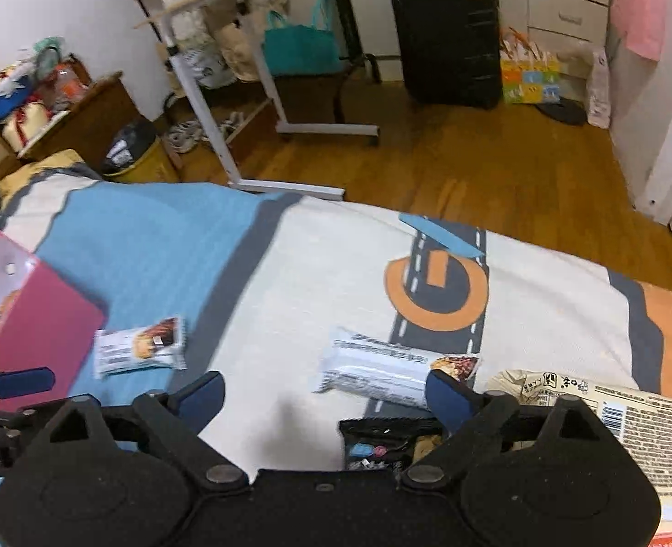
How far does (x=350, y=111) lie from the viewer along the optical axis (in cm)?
124.5

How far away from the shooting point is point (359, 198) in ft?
3.094

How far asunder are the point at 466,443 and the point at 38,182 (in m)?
1.081

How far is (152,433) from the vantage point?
6.3 cm

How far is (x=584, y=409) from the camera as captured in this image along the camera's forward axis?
0.072 meters

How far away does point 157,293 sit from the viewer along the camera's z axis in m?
0.296

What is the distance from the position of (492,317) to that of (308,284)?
0.458 ft

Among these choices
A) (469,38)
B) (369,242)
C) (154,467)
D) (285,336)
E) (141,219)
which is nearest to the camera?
(154,467)

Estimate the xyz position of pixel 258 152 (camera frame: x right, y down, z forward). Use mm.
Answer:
(-284, -452, 1196)

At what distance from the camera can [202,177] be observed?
3.956 ft

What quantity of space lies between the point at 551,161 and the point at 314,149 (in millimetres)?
796

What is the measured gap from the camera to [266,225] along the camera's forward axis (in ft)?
1.039

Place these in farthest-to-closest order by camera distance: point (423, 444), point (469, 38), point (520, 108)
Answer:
point (520, 108) > point (469, 38) > point (423, 444)

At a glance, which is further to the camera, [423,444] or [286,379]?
[286,379]

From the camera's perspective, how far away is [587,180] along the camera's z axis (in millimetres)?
834

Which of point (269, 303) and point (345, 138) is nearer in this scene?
point (269, 303)

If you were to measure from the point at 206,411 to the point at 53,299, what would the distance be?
24.6cm

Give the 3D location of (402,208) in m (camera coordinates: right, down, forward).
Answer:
(0.177, -0.173, 0.894)

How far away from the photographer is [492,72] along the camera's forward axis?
0.978 metres

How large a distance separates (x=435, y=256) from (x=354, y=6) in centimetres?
133.1

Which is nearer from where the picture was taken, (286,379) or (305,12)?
(286,379)

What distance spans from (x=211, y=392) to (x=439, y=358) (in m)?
0.131

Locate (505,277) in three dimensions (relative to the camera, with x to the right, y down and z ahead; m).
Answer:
(0.126, 0.001, 0.234)
